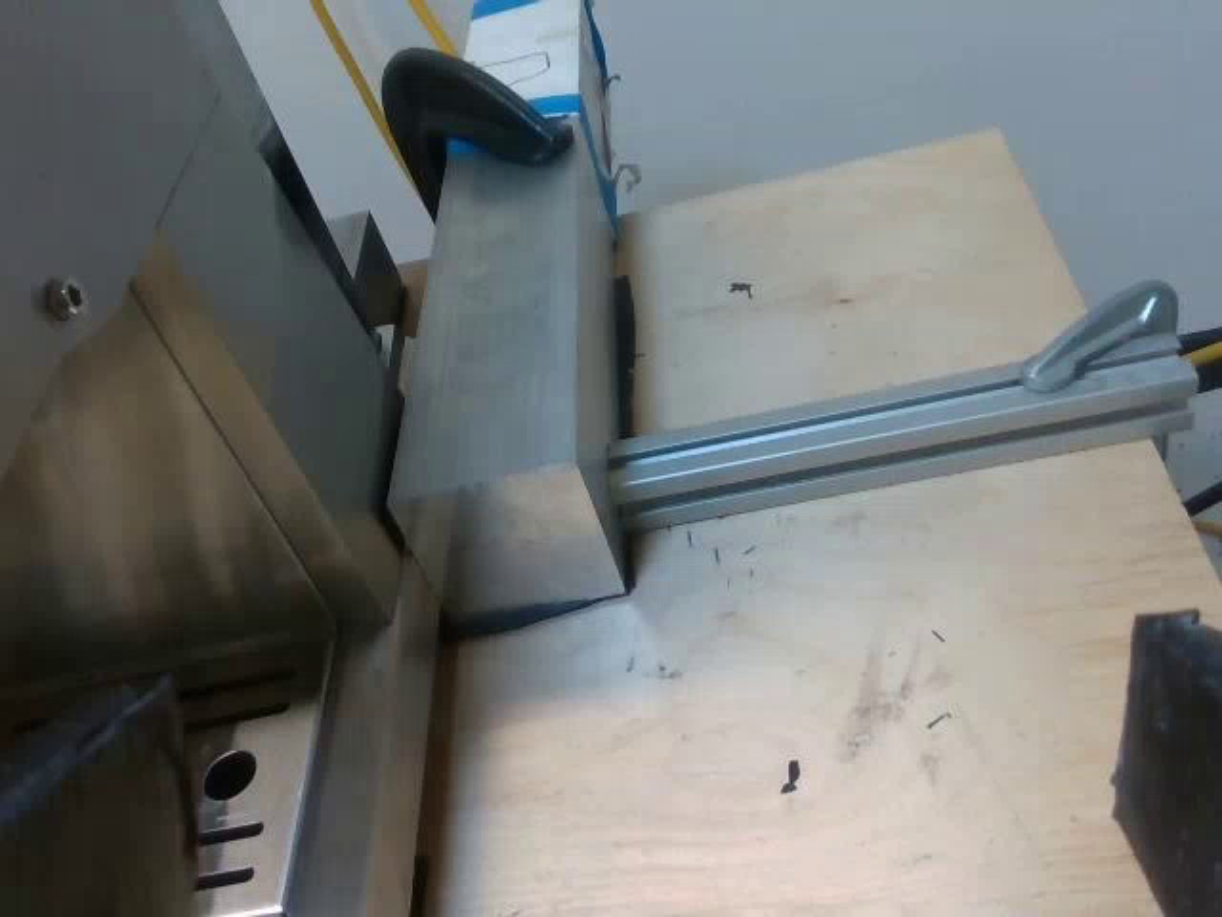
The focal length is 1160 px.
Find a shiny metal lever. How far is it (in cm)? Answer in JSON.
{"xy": [1142, 310], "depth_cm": 47.8}
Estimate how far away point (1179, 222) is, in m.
1.154
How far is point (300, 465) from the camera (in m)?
0.394
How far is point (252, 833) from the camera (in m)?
0.382
